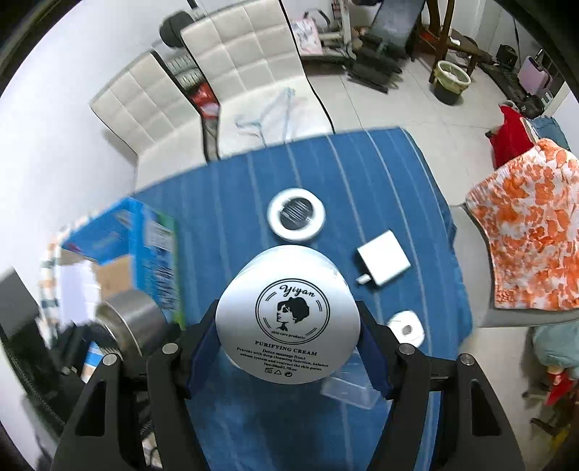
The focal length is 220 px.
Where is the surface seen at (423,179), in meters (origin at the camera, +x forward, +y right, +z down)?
(0.281, 0.207, -0.100)

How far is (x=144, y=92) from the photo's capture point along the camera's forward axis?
61.8 centimetres

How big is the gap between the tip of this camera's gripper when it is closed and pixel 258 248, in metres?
0.195

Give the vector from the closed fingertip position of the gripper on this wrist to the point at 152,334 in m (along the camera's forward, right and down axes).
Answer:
(0.020, -0.112, 0.036)

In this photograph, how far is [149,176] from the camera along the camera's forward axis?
83.1 centimetres

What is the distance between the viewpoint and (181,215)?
0.361 metres

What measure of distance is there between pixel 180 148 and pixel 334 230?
82.6 centimetres

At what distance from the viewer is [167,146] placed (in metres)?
0.841

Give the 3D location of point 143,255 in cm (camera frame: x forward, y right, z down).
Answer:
(25.6, -19.3, 1.3)

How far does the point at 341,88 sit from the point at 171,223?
143.1 centimetres

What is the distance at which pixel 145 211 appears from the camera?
274 millimetres

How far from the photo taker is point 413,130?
40.09 inches

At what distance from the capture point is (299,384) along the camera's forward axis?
268mm

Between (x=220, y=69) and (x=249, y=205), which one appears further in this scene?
(x=220, y=69)

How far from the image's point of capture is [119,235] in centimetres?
32.7

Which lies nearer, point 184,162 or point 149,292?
point 149,292

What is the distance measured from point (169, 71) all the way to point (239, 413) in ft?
3.571

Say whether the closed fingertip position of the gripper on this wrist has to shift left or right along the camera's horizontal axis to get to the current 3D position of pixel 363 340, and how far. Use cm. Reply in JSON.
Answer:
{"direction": "right", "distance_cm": 3.4}

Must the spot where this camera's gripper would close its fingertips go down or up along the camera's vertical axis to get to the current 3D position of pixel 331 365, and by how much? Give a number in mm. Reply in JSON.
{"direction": "down", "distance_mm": 22}

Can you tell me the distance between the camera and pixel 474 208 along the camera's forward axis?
467mm

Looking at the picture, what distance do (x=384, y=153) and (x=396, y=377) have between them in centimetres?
32.6

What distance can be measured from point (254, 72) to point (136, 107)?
530 mm

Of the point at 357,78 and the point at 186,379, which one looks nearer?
the point at 186,379

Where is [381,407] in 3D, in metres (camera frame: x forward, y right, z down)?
(0.234, 0.135, 0.230)

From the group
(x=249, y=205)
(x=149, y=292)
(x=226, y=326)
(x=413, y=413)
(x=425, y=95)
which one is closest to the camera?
(x=413, y=413)

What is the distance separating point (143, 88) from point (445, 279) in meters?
1.121

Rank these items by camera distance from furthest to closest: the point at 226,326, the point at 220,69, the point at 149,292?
the point at 220,69
the point at 149,292
the point at 226,326
